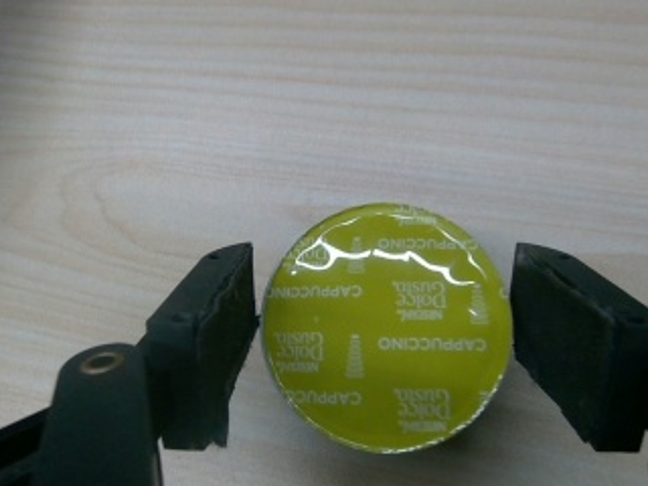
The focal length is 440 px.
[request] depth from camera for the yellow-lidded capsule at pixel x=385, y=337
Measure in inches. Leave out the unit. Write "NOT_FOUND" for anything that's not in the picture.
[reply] 3.0
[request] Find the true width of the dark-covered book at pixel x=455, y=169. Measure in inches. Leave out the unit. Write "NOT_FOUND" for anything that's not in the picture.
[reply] NOT_FOUND
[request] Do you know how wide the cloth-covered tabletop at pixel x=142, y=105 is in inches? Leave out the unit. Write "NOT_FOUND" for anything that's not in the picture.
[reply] NOT_FOUND
